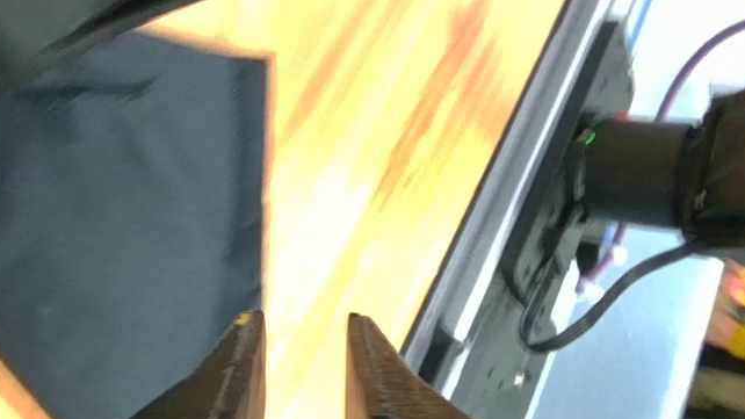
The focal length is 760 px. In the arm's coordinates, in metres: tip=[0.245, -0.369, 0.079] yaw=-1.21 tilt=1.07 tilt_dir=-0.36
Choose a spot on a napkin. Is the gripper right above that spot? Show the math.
Napkin: at (79, 197)
Going straight down, the gripper lands at: (90, 281)
Offset right in the picture ≈ -0.002 m
Offset up in the picture ≈ 0.022 m
Picture right, in the arm's axes = (cos(yaw), sin(yaw)) = (cos(-1.21), sin(-1.21)) = (0.353, -0.936)
Picture up, in the arm's axes = (-sin(yaw), cos(yaw)) = (0.936, 0.353)
Move = offset right × picture right + offset up × picture up = -0.002 × (0.353, -0.936) + 0.022 × (0.936, 0.353) = (0.020, 0.010) m
New position = tip + move = (0.245, -0.369) + (0.020, 0.010) = (0.265, -0.359) m
Distance to move = √(0.020² + 0.010²) = 0.022 m
Lined up (within 0.02 m)? 0.022 ≥ 0.02, so no
